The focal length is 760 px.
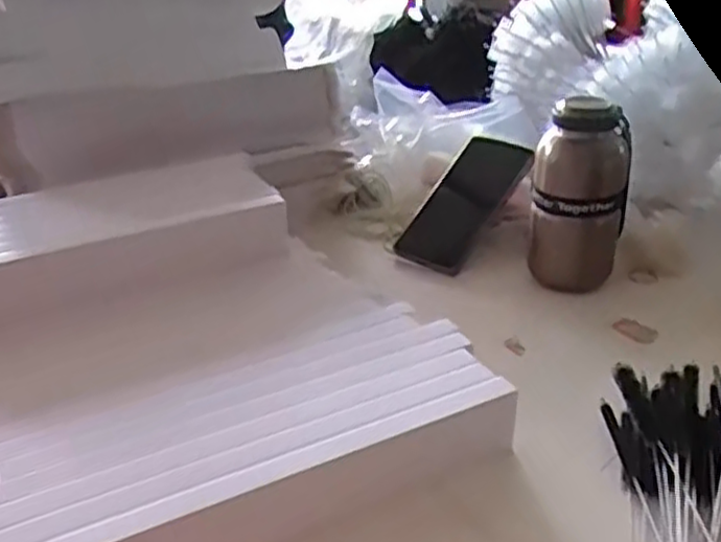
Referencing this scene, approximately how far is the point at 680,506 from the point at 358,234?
42.8 cm

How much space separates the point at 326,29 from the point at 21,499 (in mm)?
847

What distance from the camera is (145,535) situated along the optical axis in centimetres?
39.2

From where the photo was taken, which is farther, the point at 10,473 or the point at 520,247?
the point at 520,247

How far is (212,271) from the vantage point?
61.7 cm

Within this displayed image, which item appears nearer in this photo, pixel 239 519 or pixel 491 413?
pixel 239 519

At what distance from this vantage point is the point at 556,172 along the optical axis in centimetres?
64.1

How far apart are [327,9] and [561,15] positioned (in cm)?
39.1

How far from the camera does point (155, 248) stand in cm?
59.5

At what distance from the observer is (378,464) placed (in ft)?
1.468

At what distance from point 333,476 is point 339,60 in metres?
0.741

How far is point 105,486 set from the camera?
16.46 inches

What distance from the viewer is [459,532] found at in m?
0.439

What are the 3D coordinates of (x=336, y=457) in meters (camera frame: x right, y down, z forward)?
(-0.014, 0.107, 0.436)

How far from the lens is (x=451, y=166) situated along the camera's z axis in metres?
0.777

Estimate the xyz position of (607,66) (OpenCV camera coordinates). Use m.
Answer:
(0.239, -0.197, 0.734)

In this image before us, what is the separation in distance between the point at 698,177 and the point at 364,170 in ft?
1.073

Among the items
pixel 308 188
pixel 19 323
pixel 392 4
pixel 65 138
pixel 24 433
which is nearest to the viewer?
pixel 24 433

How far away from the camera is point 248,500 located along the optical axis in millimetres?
414

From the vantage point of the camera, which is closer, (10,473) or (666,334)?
(10,473)

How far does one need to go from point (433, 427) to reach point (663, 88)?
416 millimetres

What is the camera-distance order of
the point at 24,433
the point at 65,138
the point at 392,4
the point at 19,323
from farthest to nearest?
the point at 392,4
the point at 65,138
the point at 19,323
the point at 24,433

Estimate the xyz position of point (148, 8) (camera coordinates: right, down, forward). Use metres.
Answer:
(-0.244, -0.302, 0.875)
